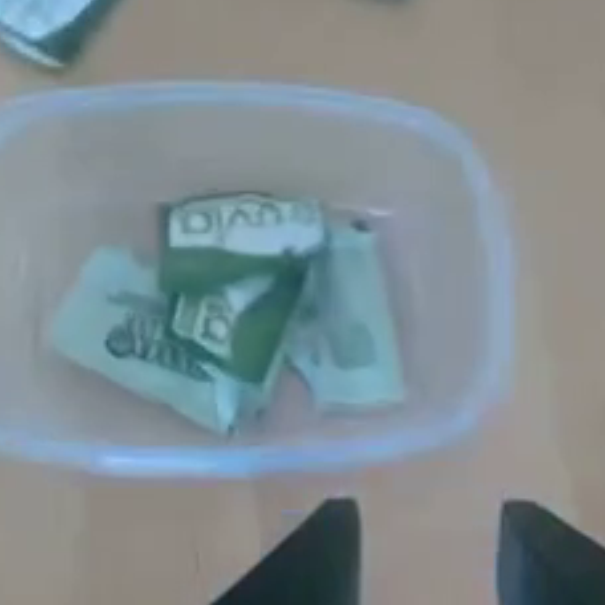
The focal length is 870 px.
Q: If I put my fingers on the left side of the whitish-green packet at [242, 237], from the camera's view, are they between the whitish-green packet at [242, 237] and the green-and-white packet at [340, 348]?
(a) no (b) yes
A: a
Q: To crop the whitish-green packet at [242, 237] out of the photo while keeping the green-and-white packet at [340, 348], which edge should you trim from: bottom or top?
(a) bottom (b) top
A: b
